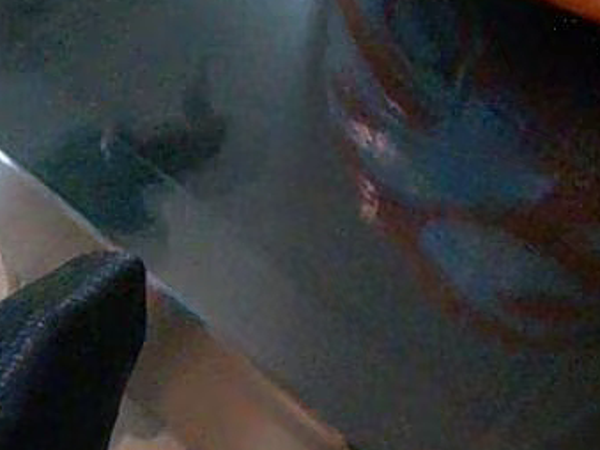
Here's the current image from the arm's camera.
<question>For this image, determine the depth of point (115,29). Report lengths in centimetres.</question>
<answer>31.6 centimetres</answer>
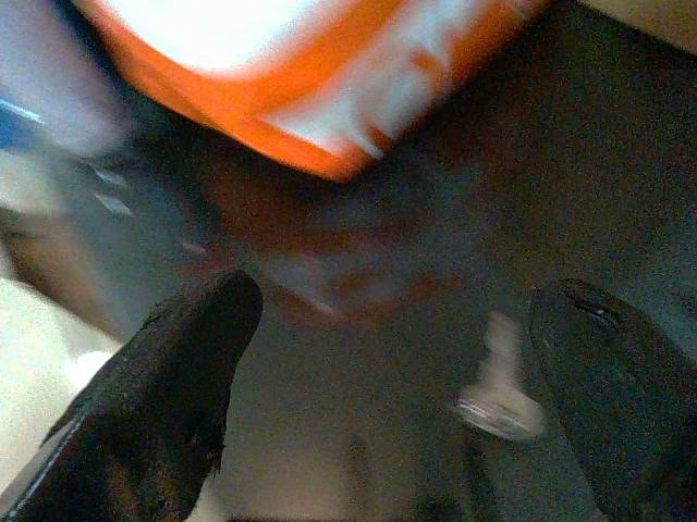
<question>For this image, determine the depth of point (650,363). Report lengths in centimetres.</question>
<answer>6.8 centimetres</answer>
